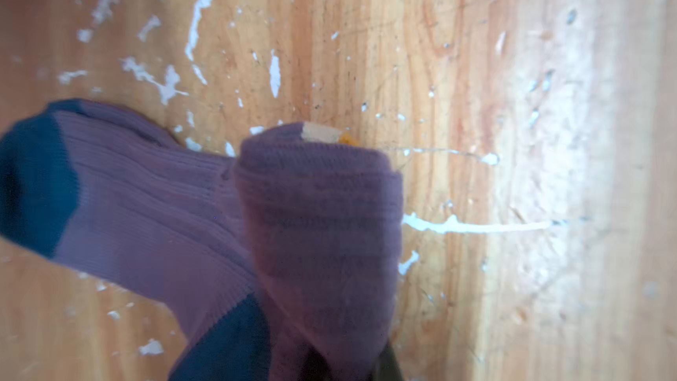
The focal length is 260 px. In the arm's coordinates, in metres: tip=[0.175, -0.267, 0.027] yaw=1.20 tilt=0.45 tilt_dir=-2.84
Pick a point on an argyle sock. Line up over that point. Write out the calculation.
Argyle sock: at (89, 187)
Where the gripper would land: (354, 308)
Gap right in the picture ≈ -0.145 m
Gap up in the picture ≈ 0.042 m
Picture right, in the arm's axes = (cos(yaw), sin(yaw)) = (cos(1.20), sin(1.20)) = (0.362, 0.932)
Picture up, in the arm's axes = (-sin(yaw), cos(yaw)) = (-0.932, 0.362)
Move = gap right × picture right + gap up × picture up = -0.145 × (0.362, 0.932) + 0.042 × (-0.932, 0.362) = (-0.092, -0.120) m
New position = tip + move = (0.175, -0.267) + (-0.092, -0.120) = (0.083, -0.387) m
Length of the move = √((-0.092)² + (-0.120)²) = 0.151 m
Already lined up (within 0.02 m)? 0.151 ≥ 0.02, so no
